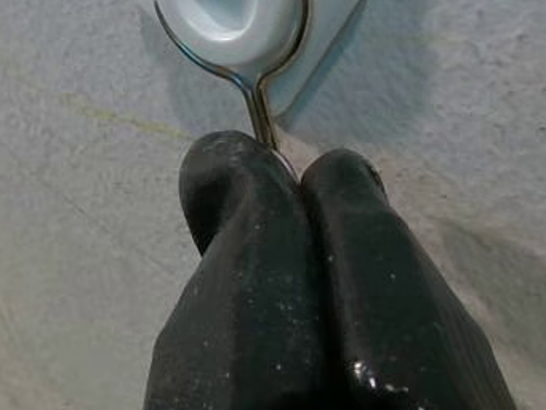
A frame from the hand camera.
> Which one is closer to the lens, point (95, 21) or point (255, 274), in this image?
point (255, 274)
> What is the direct line distance between point (466, 178) and point (60, 13), in inches?
4.1 inches
> In the actual world, point (255, 274) is how far from point (453, 257), in inches?
2.5 inches
> From the viewpoint of this shot, is point (60, 13) under 10 inches away?
yes
> does point (492, 48) sit closer to the lens than point (453, 257) does
yes
> What depth does the camera see point (216, 143) at, in inches?
4.5 inches
> Can you tell how far point (466, 178) is from the camera, in inches?
4.4 inches
